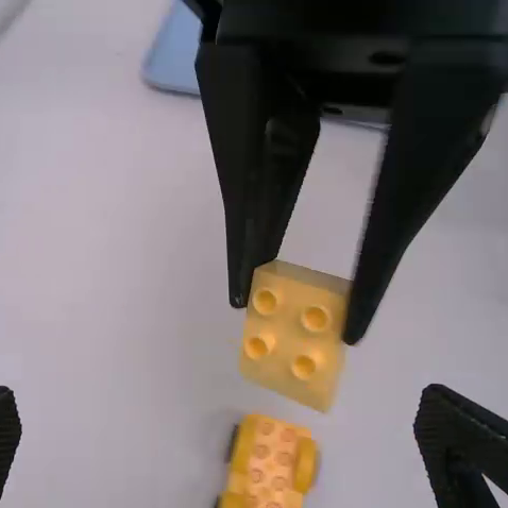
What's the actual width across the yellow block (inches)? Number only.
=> 1.2
